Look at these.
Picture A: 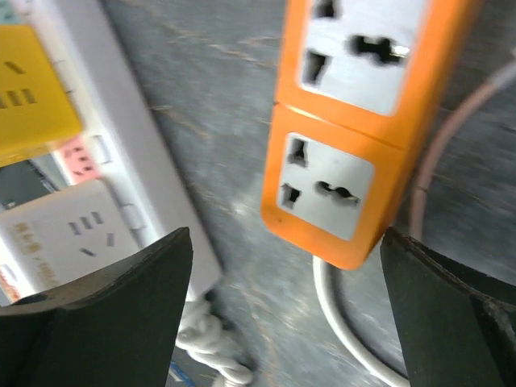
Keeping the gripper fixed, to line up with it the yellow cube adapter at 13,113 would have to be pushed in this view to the right.
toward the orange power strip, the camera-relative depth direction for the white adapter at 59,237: closer
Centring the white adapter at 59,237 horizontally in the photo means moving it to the right.
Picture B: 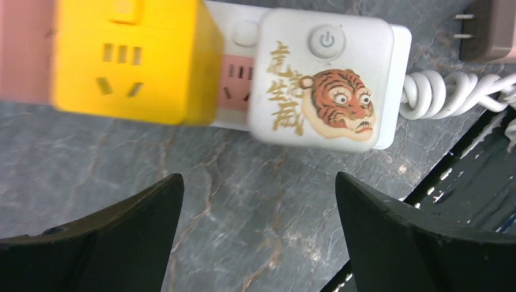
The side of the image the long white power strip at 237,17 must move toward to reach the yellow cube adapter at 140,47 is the left.
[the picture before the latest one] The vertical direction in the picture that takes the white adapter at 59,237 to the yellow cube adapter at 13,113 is up.
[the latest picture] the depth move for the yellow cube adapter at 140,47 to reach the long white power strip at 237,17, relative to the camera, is farther
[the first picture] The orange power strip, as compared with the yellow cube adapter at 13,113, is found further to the right in the image.
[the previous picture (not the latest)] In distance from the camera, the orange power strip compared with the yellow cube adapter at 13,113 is closer.
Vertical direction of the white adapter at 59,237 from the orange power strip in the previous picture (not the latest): down
